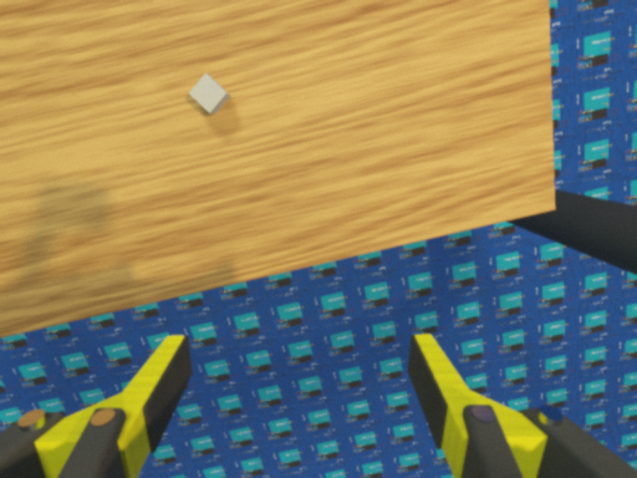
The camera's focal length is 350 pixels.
- Tell me how far the end effector's fingertips are from the cube at (209, 93). Answer in cm. No need to be exact.
= 25
- In this wrist-cam shot, is the surface at (173, 163) right of the fingers? Return a boolean.
= false
- Which way, and how far, should the hand shift sideways to be centered on the surface at (86, 252), in cm? No need to be exact. Count left as positive.
= 21
- how about the surface at (173, 163), up or down from the tool axis in the gripper cam?
= up
- Report the distance the surface at (173, 163) lies ahead of the fingertips along the gripper's heading. Answer in cm. No need to be exact.
= 23
- Say how far the tool tip is from the surface at (424, 225). Answer in cm. No need to be exact.
= 27
- Along the line the hand is pointing, how far ahead of the fingertips does the surface at (86, 252) lie, in cm? No need to be exact.
= 22
